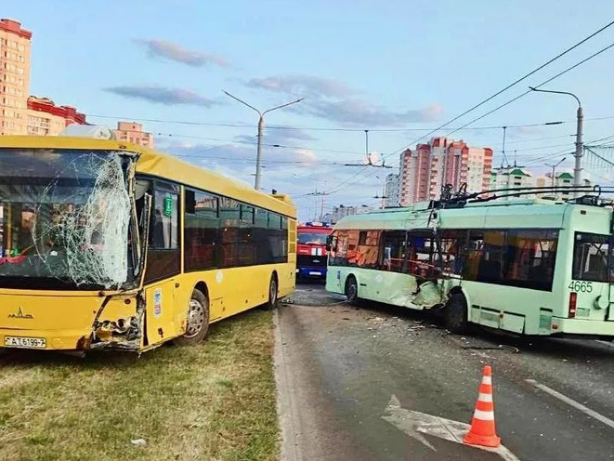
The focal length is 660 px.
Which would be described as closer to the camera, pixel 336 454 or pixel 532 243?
pixel 336 454

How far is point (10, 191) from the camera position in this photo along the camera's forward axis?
814 cm

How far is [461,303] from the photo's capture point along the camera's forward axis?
1407 centimetres

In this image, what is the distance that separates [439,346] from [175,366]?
5.45 m

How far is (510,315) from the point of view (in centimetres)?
1239

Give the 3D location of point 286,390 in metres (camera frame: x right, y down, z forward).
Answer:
(-0.25, 1.98, 8.21)

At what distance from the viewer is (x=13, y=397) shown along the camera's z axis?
697 centimetres

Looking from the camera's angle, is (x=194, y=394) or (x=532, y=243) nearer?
(x=194, y=394)

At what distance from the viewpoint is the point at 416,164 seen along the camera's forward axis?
59770 millimetres

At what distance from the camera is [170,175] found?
9.29 m

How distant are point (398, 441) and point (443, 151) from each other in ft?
166

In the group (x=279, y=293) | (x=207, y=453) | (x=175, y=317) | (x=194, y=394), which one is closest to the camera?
(x=207, y=453)

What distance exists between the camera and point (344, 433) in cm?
653

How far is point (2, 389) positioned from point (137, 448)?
101 inches

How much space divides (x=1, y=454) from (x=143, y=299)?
3.12 metres

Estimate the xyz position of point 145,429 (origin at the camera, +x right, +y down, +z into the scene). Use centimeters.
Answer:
(-146, 180, 604)

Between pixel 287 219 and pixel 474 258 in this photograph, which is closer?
pixel 474 258

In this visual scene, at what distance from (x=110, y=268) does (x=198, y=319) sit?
3023 millimetres

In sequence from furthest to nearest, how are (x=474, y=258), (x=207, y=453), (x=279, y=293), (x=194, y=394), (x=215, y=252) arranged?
(x=279, y=293)
(x=474, y=258)
(x=215, y=252)
(x=194, y=394)
(x=207, y=453)

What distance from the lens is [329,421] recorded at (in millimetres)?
6961

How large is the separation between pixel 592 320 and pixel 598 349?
5.64ft

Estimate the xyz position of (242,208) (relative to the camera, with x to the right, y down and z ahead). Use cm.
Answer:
(-132, -45, 1372)

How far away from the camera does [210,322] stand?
1147 centimetres
